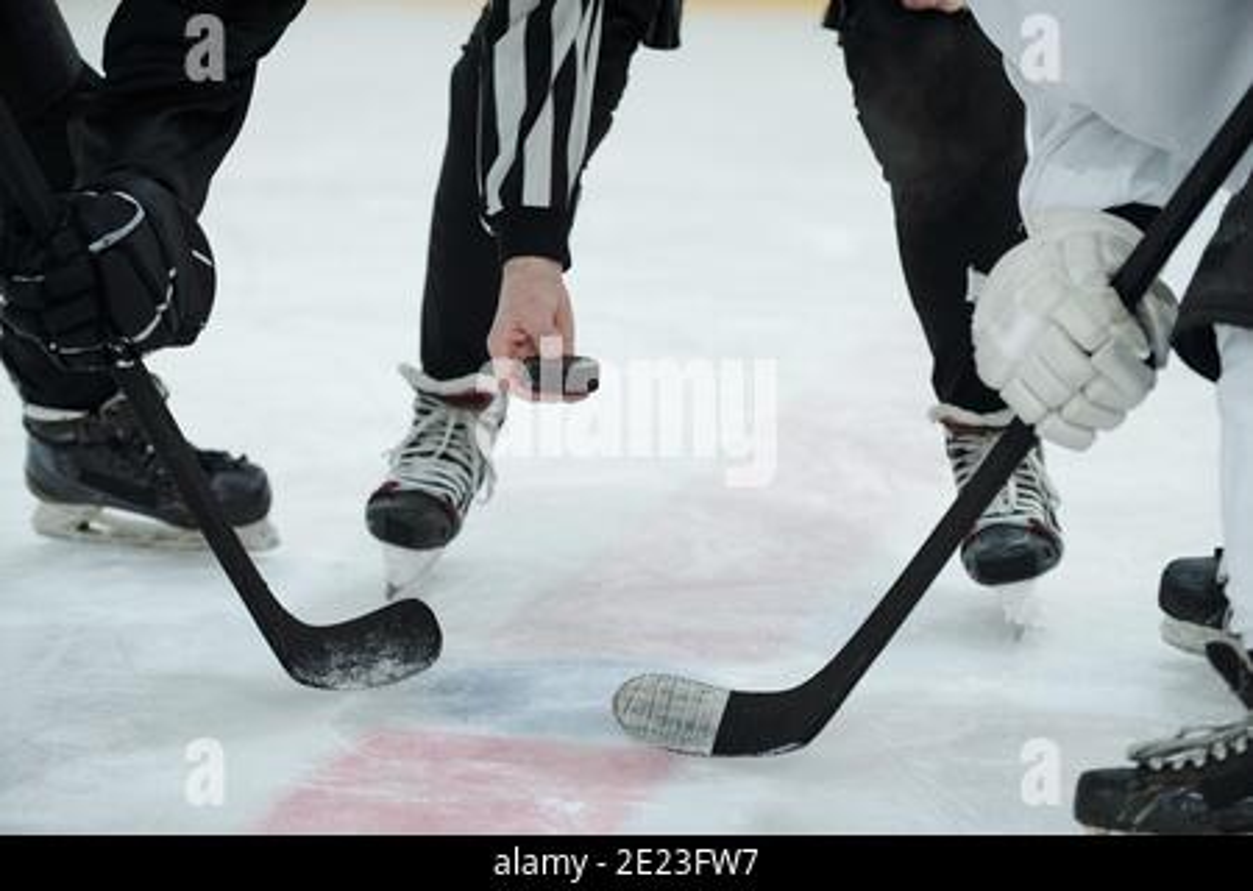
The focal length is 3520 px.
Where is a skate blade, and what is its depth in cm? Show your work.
Location: (137, 530)
Opposite edges: (32, 519), (277, 544)
Size in pixels = √((277 − 32)² + (544 − 519)²) = 246 px
Actual size ≈ 29.4 cm
Distance = focal length × actual size / size in pixels = 3520 × 29.4 / 246 = 420.7 cm
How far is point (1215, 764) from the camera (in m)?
3.25
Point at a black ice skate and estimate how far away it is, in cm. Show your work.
Location: (129, 483)
Opposite edges: (29, 458), (277, 535)
Size in pixels = √((277 − 29)² + (535 − 458)²) = 260 px
Actual size ≈ 31.1 cm
Distance = focal length × actual size / size in pixels = 3520 × 31.1 / 260 = 421.0 cm
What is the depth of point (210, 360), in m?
4.98
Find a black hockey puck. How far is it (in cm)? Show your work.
Location: (563, 377)
Opposite edges: (527, 377), (600, 377)
Size in pixels = 600 − 527 = 73 px
Actual size ≈ 7.5 cm
Distance = focal length × actual size / size in pixels = 3520 × 7.5 / 73 = 361.6 cm
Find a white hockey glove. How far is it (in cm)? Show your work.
Location: (1070, 327)
Opposite edges: (1067, 210), (1073, 446)
Size in pixels = √((1073 − 1067)² + (446 − 210)²) = 236 px
Actual size ≈ 21.8 cm
Distance = focal length × actual size / size in pixels = 3520 × 21.8 / 236 = 325.2 cm
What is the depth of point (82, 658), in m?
3.74
